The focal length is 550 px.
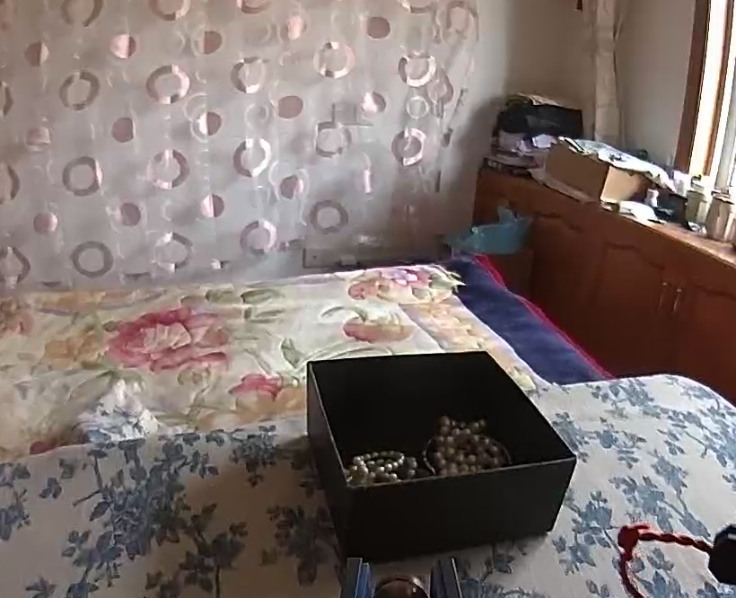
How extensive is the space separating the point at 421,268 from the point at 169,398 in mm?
900

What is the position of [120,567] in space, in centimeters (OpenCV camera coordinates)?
(-13.7, 13.6, 25.0)

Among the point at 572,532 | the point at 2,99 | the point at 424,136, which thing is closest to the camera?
the point at 572,532

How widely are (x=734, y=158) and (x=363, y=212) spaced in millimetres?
1507

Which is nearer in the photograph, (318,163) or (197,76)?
(197,76)

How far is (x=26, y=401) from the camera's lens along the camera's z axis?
0.873m

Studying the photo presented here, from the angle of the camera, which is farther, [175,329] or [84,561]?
[175,329]

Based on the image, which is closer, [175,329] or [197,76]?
[175,329]

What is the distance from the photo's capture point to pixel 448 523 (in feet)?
0.870

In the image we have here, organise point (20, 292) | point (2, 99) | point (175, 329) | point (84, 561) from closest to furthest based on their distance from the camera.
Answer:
point (84, 561) → point (175, 329) → point (2, 99) → point (20, 292)

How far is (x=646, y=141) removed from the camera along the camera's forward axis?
1.981m

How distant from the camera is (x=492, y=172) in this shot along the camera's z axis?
229.6cm

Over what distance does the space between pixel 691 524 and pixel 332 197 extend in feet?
6.629

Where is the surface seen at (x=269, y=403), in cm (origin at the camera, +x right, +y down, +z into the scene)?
(-16.5, 17.1, 90.4)

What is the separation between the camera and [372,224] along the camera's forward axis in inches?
90.07

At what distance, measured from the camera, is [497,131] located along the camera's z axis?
7.635 ft

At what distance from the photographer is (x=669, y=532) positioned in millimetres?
290

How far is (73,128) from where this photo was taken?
1.750 metres

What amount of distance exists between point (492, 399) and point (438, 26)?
6.888 feet

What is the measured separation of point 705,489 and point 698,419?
0.108m

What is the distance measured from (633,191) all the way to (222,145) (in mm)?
1475

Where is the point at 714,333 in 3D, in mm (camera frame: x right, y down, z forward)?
(956, 46, 1326)

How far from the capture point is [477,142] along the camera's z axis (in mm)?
2336
